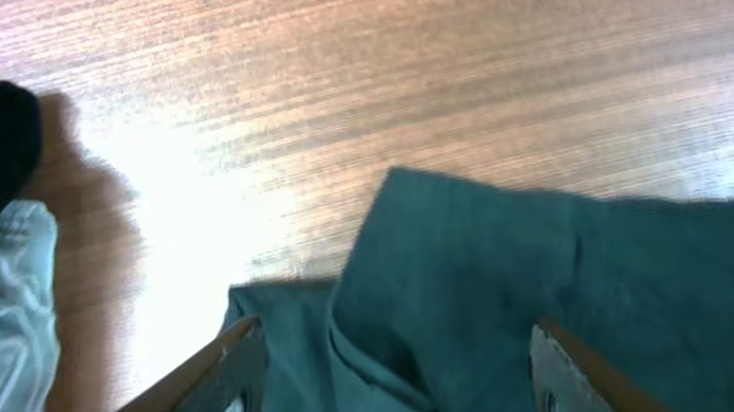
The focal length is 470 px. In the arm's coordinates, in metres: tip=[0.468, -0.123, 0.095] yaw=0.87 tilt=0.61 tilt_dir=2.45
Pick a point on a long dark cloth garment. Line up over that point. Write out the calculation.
Long dark cloth garment: at (705, 289)
Spot straight below the gripper: (401, 293)
Gap right in the image ≈ 0.130 m
Gap up in the image ≈ 0.002 m
Image right, in the arm's axes = (cos(yaw), sin(yaw)) = (cos(0.87), sin(0.87)) = (0.645, 0.764)
Image up, in the arm's axes = (-sin(yaw), cos(yaw)) = (-0.764, 0.645)
Move = gap right × image right + gap up × image up = 0.130 × (0.645, 0.764) + 0.002 × (-0.764, 0.645) = (0.082, 0.101) m
New position = tip + move = (0.468, -0.123) + (0.082, 0.101) = (0.550, -0.022) m
Length of the move = √(0.082² + 0.101²) = 0.130 m
Lined up to begin with (within 0.02 m)? 0.130 ≥ 0.02, so no
